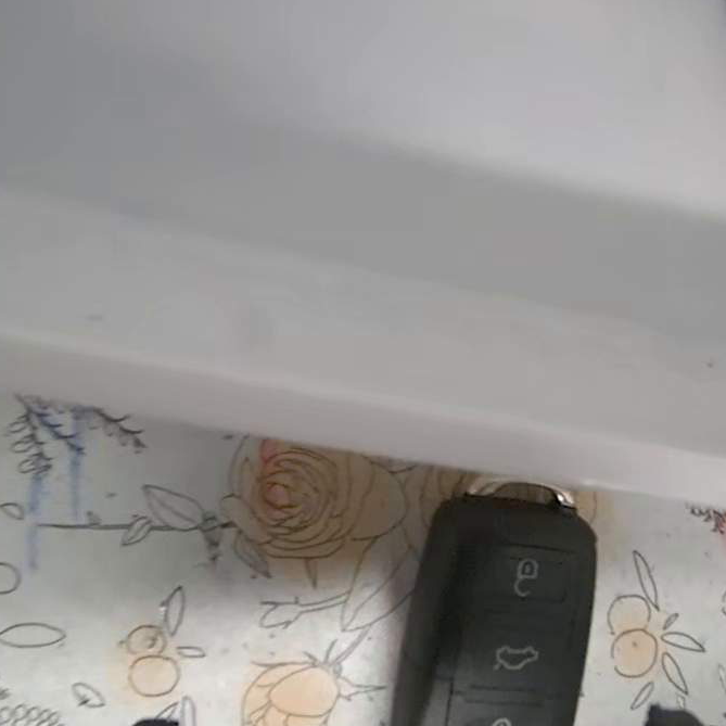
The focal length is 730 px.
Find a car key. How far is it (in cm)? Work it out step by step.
Pixel: (508, 568)
Edge pixels: (399, 663), (580, 690)
Apparent size = sqrt((580 - 399)^2 + (690 - 663)^2) = 183 px
Real size: about 3.4 cm
Distance from the camera = focal length * real size / apparent size = 730 * 3.4 / 183 = 13.6 cm
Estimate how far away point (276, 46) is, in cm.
13.0
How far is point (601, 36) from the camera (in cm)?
14.1
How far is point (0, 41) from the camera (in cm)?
12.2
